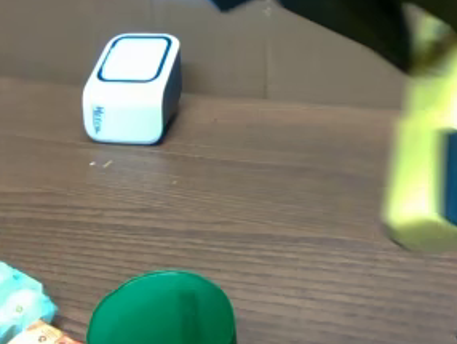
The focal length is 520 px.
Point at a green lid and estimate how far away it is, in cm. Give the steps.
Location: (162, 324)
Opposite edges: (88, 337), (235, 337)
Span in pixels = 235 - 88 = 147 px
Real span ≈ 6.3 cm
Distance from the camera = focal length * real span / span in pixels = 520 * 6.3 / 147 = 22.3 cm
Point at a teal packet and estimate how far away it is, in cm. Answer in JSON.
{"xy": [5, 300], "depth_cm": 31.6}
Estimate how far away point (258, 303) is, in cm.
34.6
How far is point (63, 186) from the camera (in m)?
0.493
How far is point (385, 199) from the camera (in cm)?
44.7
